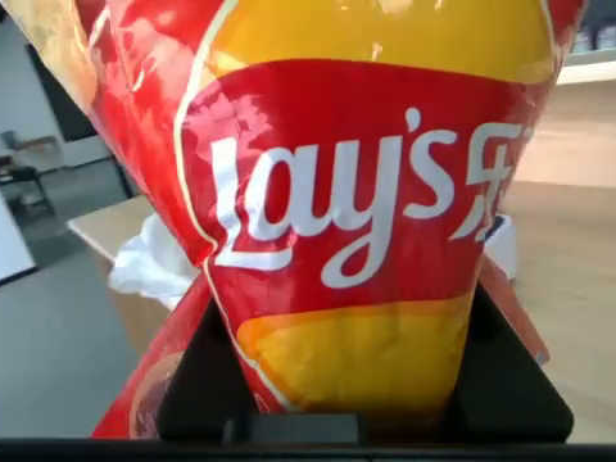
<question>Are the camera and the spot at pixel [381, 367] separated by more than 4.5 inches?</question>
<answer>No</answer>
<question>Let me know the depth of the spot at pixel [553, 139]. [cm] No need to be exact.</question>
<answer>54 centimetres</answer>
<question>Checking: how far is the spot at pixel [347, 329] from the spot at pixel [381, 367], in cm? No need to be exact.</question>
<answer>1 centimetre</answer>
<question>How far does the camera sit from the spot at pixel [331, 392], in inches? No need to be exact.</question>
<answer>3 inches</answer>
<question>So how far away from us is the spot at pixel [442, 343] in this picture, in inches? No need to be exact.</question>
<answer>3 inches</answer>
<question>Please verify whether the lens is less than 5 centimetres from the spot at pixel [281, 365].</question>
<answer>No</answer>
